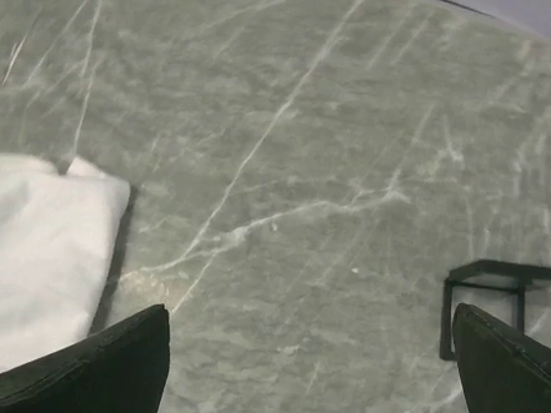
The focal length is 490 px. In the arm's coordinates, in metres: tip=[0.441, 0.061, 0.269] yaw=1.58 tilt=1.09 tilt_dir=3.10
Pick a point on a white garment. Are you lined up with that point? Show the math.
White garment: pixel (16, 237)
Where the gripper would land, going straight down: (294, 344)
Error right in the image ≈ -0.221 m
Error up in the image ≈ 0.080 m
Image right, in the arm's axes = (cos(yaw), sin(yaw)) = (cos(1.58), sin(1.58)) = (-0.009, 1.000)
Image up, in the arm's axes = (-sin(yaw), cos(yaw)) = (-1.000, -0.009)
Move = error right × image right + error up × image up = -0.221 × (-0.009, 1.000) + 0.080 × (-1.000, -0.009) = (-0.078, -0.222) m
New position = tip + move = (0.441, 0.061) + (-0.078, -0.222) = (0.363, -0.161) m
Length of the move = √((-0.078)² + (-0.222)²) = 0.235 m
Lined up (within 0.02 m)? 0.235 ≥ 0.02, so no
